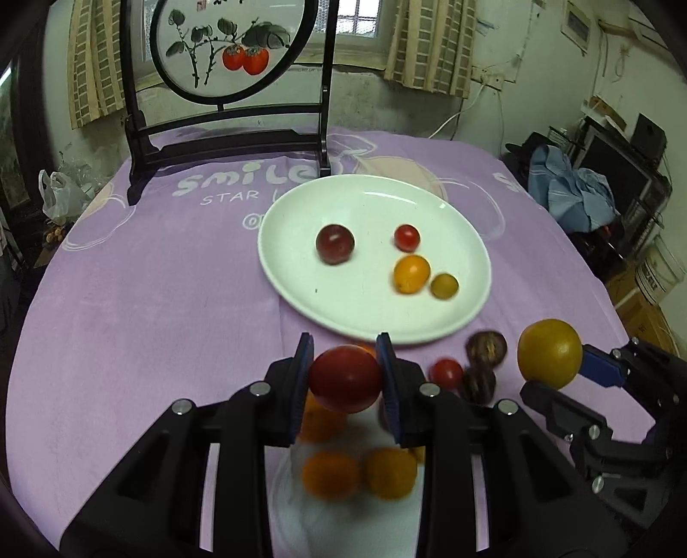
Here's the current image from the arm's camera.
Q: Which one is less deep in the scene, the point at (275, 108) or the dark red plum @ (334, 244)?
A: The dark red plum @ (334, 244)
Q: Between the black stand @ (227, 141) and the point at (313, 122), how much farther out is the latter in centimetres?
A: Approx. 56.3 centimeters
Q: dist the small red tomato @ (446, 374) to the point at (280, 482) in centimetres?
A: Approx. 15.4 centimeters
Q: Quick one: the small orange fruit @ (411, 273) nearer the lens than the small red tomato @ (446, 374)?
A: No
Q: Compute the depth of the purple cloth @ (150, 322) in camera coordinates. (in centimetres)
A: Approx. 20.7 centimeters
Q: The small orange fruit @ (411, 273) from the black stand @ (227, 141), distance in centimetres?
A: Approx. 36.8 centimeters
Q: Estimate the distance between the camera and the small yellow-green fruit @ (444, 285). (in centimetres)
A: Approx. 24.6 centimeters
